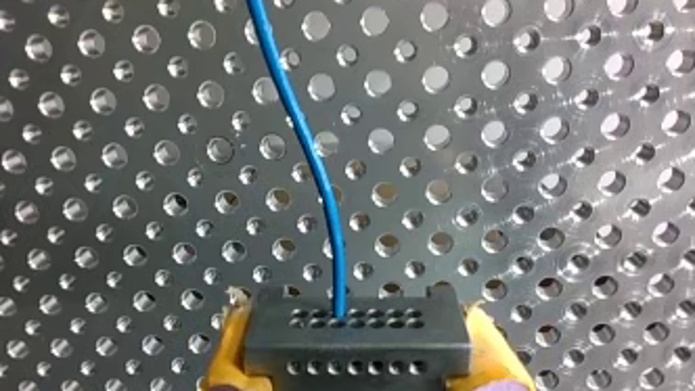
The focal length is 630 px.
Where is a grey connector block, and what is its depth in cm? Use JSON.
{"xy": [384, 352], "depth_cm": 10.9}
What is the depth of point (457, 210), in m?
0.233
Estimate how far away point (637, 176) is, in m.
0.224
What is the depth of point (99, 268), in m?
0.254
